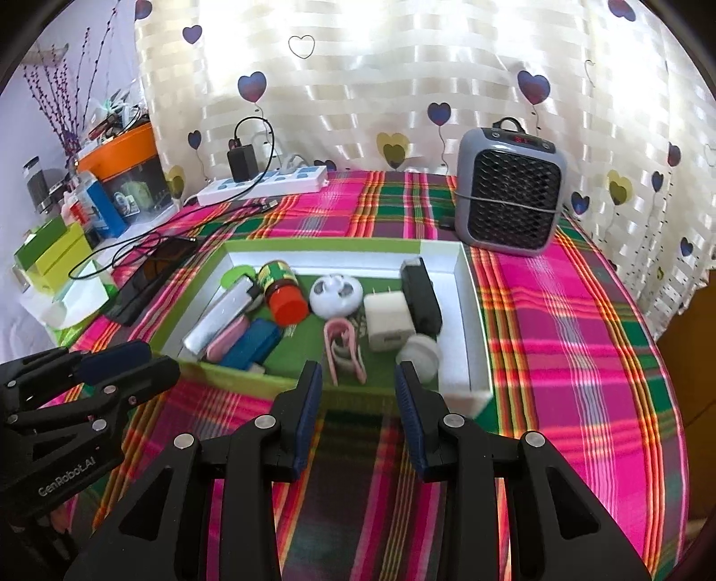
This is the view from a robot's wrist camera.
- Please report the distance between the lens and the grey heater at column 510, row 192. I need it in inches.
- Close to 8.7 inches.
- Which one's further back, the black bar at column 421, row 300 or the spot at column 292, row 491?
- The black bar at column 421, row 300 is deeper.
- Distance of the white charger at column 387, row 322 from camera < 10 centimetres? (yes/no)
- No.
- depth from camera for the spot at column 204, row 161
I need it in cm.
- 50.6 centimetres, roughly.
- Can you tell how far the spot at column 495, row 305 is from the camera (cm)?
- Roughly 21.9 centimetres from the viewpoint.
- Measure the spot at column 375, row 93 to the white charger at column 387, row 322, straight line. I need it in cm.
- Approximately 41.7 centimetres.
